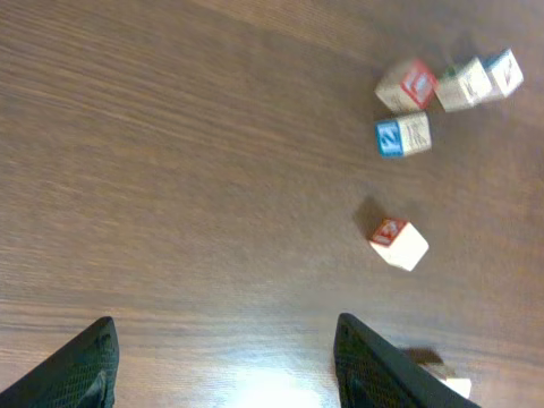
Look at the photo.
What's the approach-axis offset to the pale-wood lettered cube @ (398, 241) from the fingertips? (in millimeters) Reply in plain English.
The forward offset of the pale-wood lettered cube @ (398, 241) from the gripper's fingertips along the gripper's pointing direction is 200 millimeters.
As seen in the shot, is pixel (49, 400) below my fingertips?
Yes.
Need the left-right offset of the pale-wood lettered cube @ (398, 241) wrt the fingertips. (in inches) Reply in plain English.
The lateral move that lines the hand up with the pale-wood lettered cube @ (398, 241) is 5.8 inches to the right.
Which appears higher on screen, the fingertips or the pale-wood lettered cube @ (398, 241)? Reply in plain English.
In the image, the pale-wood lettered cube @ (398, 241) appears higher than the fingertips.
